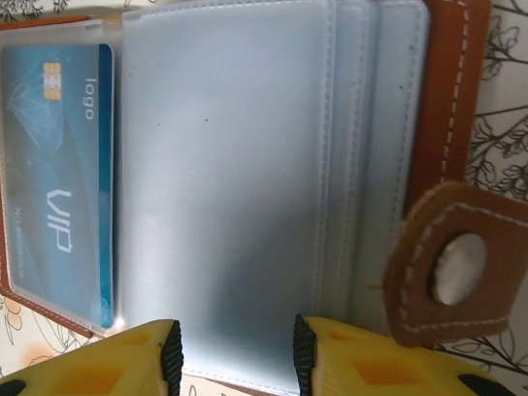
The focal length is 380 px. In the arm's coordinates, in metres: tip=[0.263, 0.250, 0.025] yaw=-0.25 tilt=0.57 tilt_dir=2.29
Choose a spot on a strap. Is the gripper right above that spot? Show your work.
Strap: pixel (495, 221)
Where the gripper would land: (244, 330)
Gap right in the image ≈ 0.052 m
Gap up in the image ≈ 0.032 m
Image right, in the arm's axes = (cos(yaw), sin(yaw)) = (cos(-0.25), sin(-0.25)) = (0.969, -0.247)
Image up, in the arm's axes = (-sin(yaw), cos(yaw)) = (0.247, 0.969)
Move = gap right × image right + gap up × image up = 0.052 × (0.969, -0.247) + 0.032 × (0.247, 0.969) = (0.058, 0.018) m
Target = tip + move = (0.263, 0.250) + (0.058, 0.018) = (0.321, 0.268) m
Distance to move = √(0.058² + 0.018²) = 0.061 m
Lined up (within 0.02 m)? 0.061 ≥ 0.02, so no
